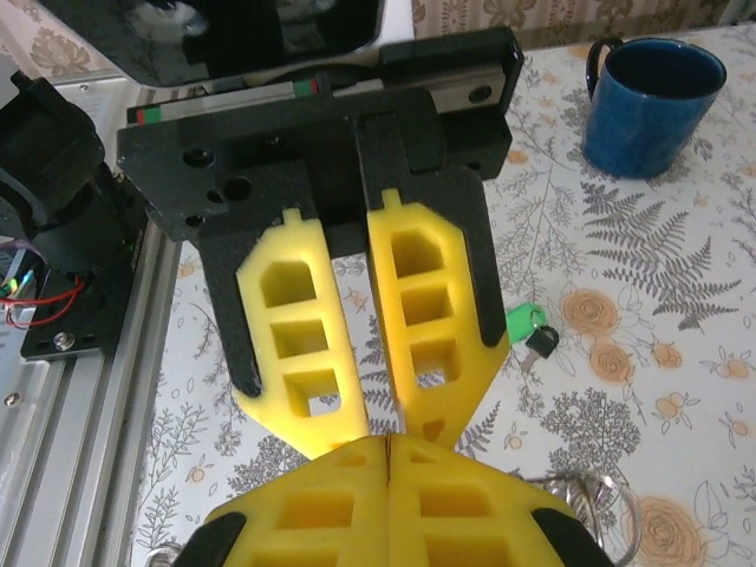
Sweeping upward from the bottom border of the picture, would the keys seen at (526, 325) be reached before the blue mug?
yes
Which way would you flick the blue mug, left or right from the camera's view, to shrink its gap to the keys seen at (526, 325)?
left
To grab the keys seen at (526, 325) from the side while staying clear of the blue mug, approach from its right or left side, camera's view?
left
